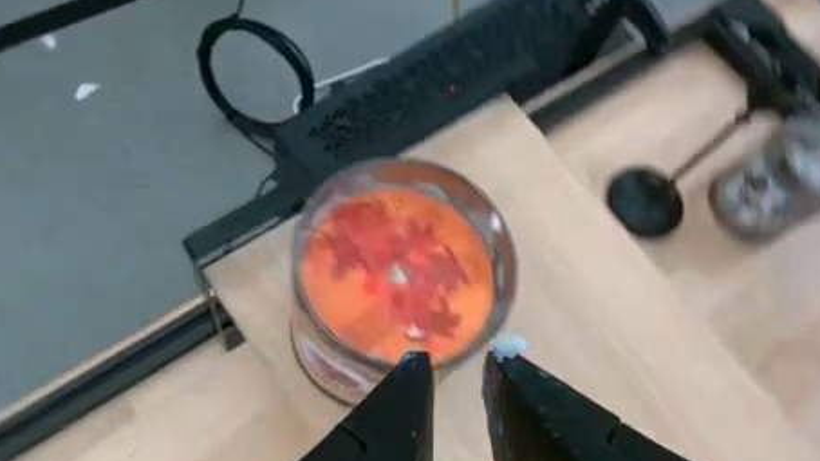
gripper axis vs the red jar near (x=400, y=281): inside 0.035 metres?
Yes
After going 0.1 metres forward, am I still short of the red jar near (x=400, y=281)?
No
